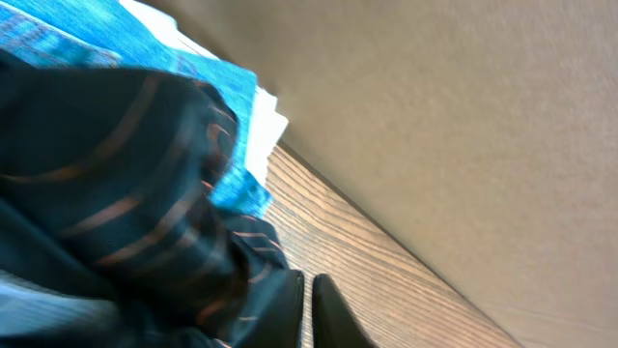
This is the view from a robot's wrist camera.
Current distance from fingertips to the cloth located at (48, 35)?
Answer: approx 14.9 cm
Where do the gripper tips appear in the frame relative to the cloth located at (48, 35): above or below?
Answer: below
